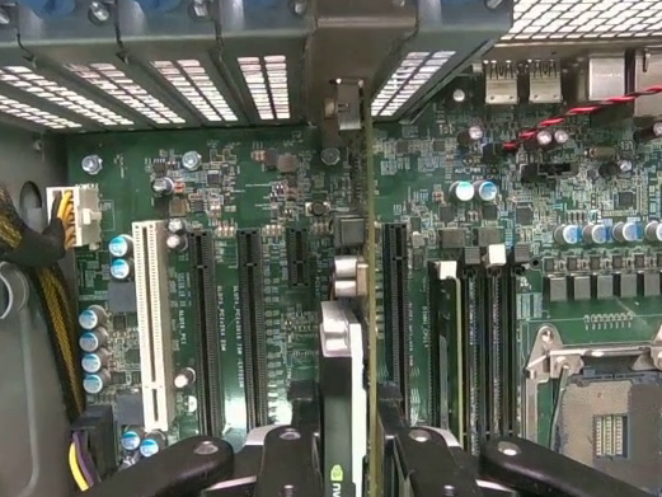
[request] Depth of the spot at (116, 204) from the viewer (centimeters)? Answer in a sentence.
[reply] From the lens, the spot at (116, 204) is about 20.8 cm away.
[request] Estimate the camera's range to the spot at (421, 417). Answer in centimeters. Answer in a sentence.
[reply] The distance between the camera and the spot at (421, 417) comes out to 22.1 cm.
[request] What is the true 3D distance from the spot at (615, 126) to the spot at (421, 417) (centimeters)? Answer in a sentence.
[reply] The spot at (421, 417) lies at a distance from the spot at (615, 126) of about 15.2 cm.
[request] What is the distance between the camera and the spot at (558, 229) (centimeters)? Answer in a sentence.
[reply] The camera depth at the spot at (558, 229) is 21.7 cm.
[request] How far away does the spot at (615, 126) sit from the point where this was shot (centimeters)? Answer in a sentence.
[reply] The camera sees the spot at (615, 126) at a depth of 21.6 cm.
